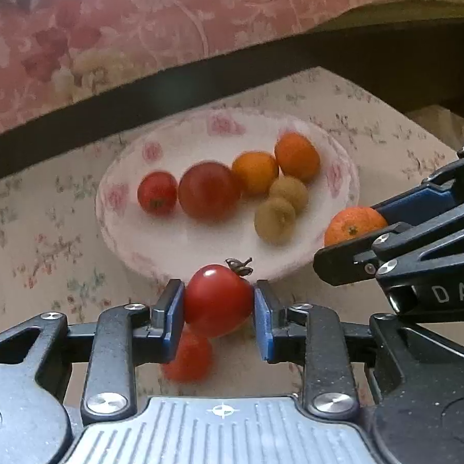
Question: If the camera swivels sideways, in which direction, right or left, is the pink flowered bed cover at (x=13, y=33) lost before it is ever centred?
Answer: Right

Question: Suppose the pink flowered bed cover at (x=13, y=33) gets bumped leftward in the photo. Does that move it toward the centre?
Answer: No

